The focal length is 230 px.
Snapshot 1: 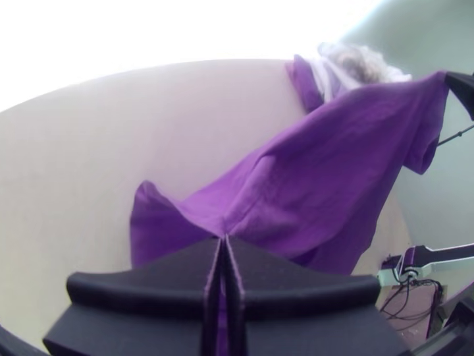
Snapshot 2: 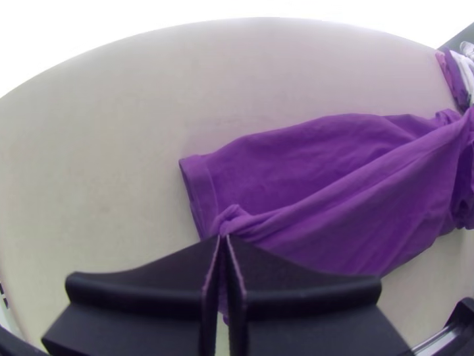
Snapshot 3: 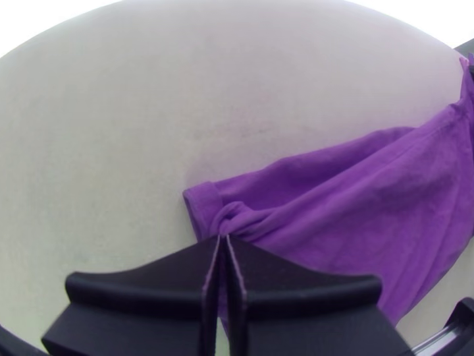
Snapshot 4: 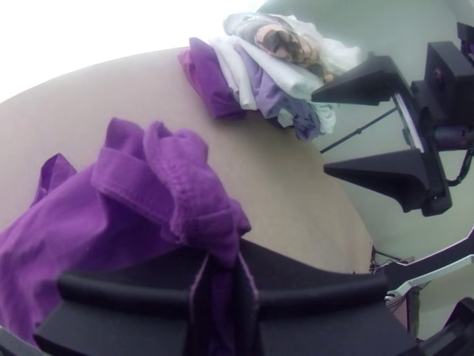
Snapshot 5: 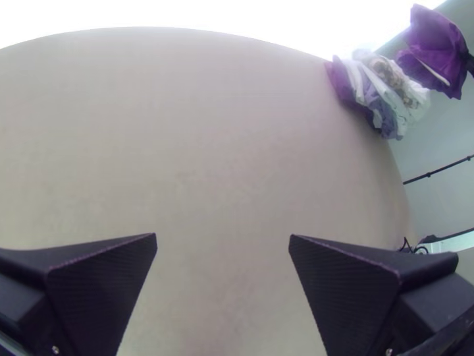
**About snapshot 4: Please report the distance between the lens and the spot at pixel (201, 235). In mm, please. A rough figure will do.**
It's about 81 mm away.

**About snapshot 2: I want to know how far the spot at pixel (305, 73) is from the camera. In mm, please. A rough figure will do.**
Somewhere near 245 mm.

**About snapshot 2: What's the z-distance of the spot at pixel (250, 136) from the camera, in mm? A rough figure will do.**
Estimated at 205 mm.

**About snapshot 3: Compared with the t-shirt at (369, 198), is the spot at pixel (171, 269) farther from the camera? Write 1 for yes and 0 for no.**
0

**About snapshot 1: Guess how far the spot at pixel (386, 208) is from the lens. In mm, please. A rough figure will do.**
Depth: 595 mm.

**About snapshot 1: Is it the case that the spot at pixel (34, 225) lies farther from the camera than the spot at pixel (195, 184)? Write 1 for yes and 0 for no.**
0

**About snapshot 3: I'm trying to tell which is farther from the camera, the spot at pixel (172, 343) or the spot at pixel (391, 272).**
The more distant is the spot at pixel (391, 272).

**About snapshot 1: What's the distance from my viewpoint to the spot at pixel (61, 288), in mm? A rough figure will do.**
Approximately 197 mm.

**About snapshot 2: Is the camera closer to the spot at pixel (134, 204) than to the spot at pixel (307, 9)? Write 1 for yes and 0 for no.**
1

